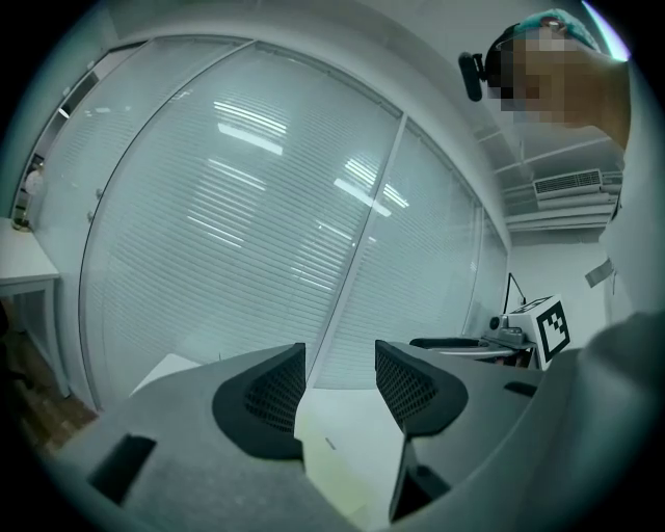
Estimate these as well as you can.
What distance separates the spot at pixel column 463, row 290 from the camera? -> approximately 38.7 inches
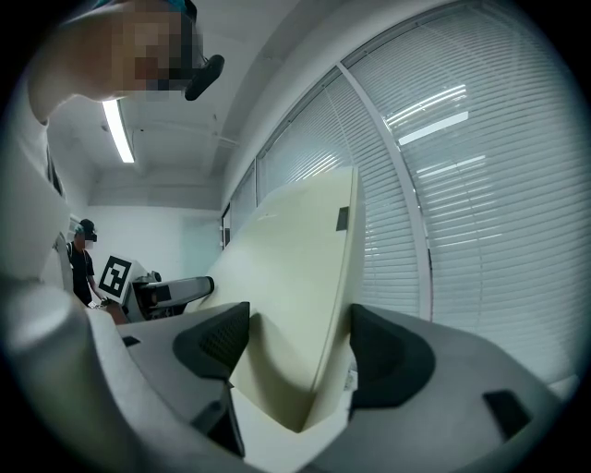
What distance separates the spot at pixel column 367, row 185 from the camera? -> approximately 19.1 inches
